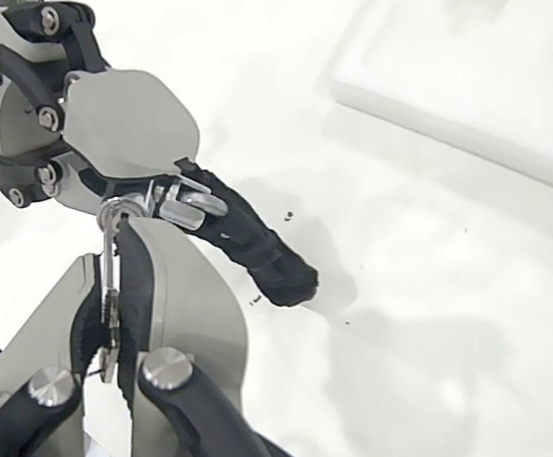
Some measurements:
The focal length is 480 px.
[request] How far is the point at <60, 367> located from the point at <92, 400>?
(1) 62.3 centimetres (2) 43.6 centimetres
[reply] (2)
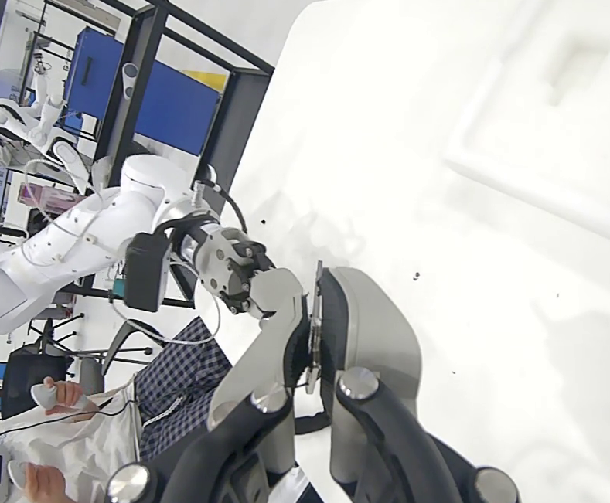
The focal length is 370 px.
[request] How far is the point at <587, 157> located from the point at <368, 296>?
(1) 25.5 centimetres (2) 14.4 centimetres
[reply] (1)
